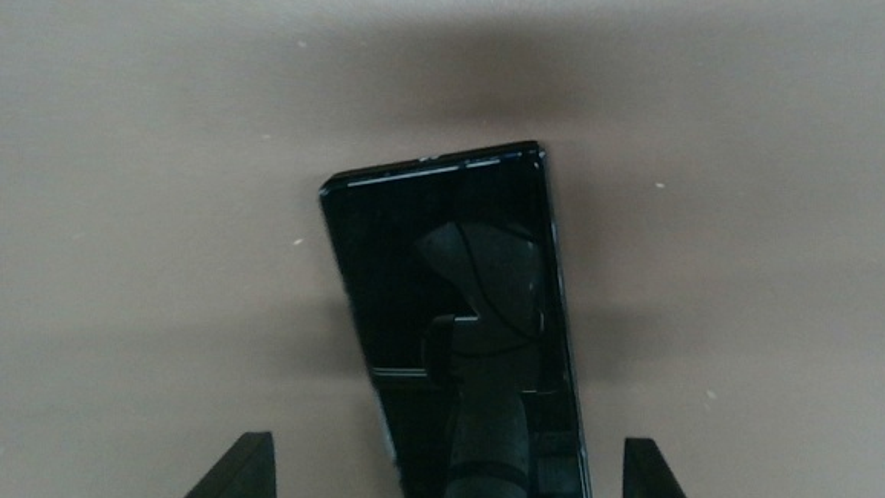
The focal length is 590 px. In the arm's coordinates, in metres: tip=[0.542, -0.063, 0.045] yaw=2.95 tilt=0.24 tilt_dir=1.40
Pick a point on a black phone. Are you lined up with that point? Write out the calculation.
Black phone: pixel (444, 241)
Where the gripper would land: (459, 370)
Offset right in the image ≈ -0.003 m
Offset up in the image ≈ 0.046 m
Image right, in the arm's axes = (cos(yaw), sin(yaw)) = (cos(2.95), sin(2.95)) = (-0.982, 0.190)
Image up, in the arm's axes = (-sin(yaw), cos(yaw)) = (-0.190, -0.982)
Move = offset right × image right + offset up × image up = -0.003 × (-0.982, 0.190) + 0.046 × (-0.190, -0.982) = (-0.006, -0.046) m
Target = tip + move = (0.542, -0.063) + (-0.006, -0.046) = (0.536, -0.109) m
Distance to move = √((-0.006)² + (-0.046)²) = 0.046 m
Lined up (within 0.02 m)? 0.046 ≥ 0.02, so no
